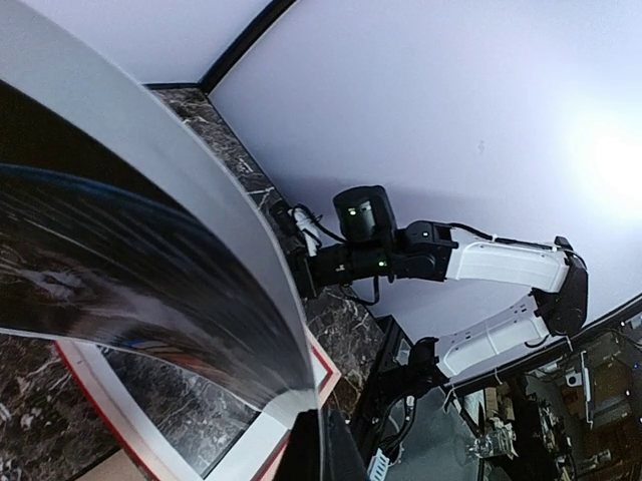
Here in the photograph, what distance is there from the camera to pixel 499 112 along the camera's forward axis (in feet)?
1.859

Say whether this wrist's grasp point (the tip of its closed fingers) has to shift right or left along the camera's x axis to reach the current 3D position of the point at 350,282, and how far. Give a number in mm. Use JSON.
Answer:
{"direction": "right", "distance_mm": 52}

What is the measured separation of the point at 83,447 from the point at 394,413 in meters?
0.556

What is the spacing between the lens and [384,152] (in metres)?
0.686

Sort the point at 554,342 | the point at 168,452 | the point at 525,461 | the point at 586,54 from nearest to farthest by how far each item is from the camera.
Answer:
the point at 168,452 → the point at 586,54 → the point at 554,342 → the point at 525,461

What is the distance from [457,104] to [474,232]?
299 mm

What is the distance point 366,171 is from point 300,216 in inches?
10.94

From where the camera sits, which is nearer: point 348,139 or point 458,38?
point 458,38

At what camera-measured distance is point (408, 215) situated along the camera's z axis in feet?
2.339

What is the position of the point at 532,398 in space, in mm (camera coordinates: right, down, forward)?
(2509, 1794, 3089)

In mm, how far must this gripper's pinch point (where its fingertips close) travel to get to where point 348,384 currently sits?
526

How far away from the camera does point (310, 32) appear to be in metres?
0.652

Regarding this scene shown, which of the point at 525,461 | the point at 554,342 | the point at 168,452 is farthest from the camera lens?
the point at 525,461

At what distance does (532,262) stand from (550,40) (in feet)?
1.467

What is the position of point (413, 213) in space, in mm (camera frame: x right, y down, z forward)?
(215, -57, 707)

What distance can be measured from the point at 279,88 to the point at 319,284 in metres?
0.476

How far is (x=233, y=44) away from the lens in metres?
0.691

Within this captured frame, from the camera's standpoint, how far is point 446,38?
55.5 cm

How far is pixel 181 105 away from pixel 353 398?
65.1 centimetres

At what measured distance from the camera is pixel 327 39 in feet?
2.117

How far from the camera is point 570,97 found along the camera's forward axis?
0.495m

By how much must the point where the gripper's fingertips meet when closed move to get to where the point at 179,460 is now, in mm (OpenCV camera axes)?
(-146, 183, 208)

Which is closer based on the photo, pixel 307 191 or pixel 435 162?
pixel 435 162

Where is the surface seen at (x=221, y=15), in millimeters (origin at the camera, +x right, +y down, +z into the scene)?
(-181, -448, 566)

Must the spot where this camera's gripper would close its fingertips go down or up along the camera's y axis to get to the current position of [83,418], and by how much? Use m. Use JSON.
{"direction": "down", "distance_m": 0.121}

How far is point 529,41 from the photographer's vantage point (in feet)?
1.610
